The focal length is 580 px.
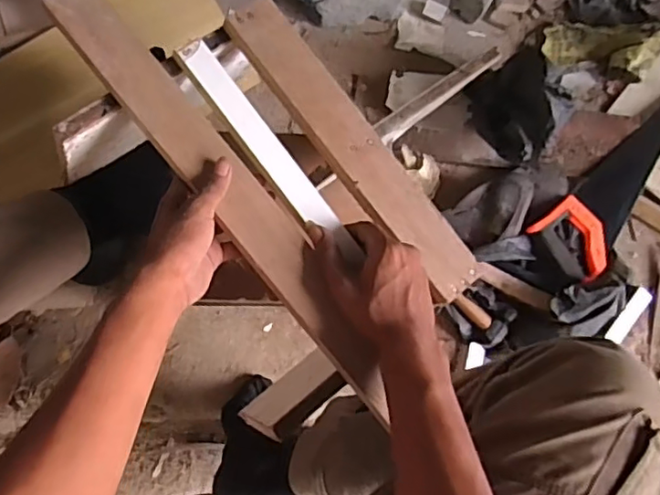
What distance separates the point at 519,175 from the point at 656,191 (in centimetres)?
25.4

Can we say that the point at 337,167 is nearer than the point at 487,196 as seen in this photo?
Yes

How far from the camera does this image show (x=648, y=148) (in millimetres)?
1078

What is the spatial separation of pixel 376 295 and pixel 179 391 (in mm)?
522

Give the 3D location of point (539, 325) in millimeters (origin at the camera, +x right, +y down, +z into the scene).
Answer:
(302, 116, 961)

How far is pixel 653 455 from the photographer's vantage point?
508mm

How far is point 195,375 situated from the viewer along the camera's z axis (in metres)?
0.904

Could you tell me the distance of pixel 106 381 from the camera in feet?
1.263

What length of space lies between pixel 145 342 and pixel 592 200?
0.839 metres

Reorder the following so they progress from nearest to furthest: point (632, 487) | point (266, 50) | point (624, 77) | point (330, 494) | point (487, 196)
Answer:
point (632, 487) < point (266, 50) < point (330, 494) < point (487, 196) < point (624, 77)

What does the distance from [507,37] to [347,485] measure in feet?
2.746

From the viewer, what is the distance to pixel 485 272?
0.991 m

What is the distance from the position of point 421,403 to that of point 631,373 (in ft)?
0.643

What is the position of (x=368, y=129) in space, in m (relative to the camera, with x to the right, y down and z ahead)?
(0.032, -0.116, 0.581)

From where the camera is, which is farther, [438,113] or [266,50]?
[438,113]

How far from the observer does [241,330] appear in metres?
0.916

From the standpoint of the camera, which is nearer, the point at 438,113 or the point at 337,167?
the point at 337,167

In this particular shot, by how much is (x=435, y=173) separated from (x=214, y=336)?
1.475ft

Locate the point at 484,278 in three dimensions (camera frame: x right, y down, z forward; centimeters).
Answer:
(23.2, 4.6, 98.8)

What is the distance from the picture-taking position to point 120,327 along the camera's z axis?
409 mm

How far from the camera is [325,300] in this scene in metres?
0.524

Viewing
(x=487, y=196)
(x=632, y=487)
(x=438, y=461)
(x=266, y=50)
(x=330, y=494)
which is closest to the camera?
(x=438, y=461)

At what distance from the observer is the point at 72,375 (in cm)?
37.8
